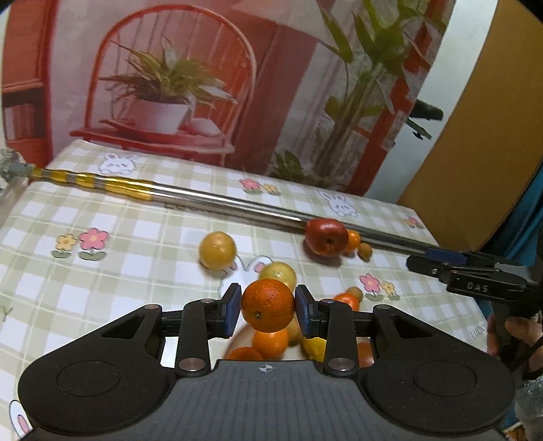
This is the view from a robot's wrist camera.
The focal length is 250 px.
Suppose the image is rotated so its left edge becomes the top edge. Would the yellow fruit at column 217, row 250 be below or above the red apple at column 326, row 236?

Above.

To move the view from the red apple over to the yellow fruit at column 217, row 250, should the camera pan right or left?

Left.

Suppose the picture is drawn on a screen starting at its top row. Which shows up first, the yellow-green fruit at column 315, row 345 or the red apple?

The red apple.

